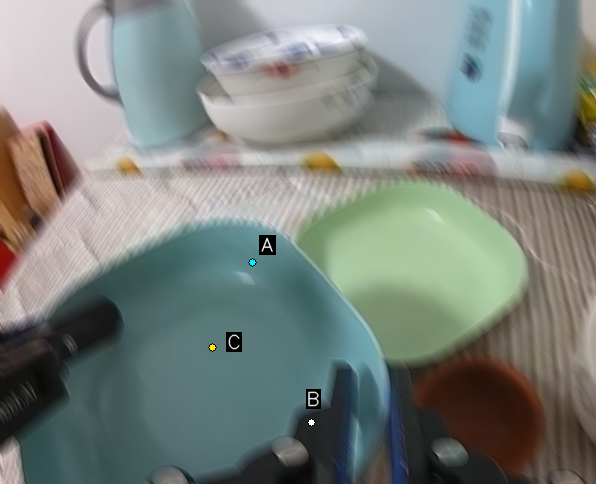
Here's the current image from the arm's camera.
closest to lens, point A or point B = point B
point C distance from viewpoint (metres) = 0.16
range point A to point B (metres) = 0.10
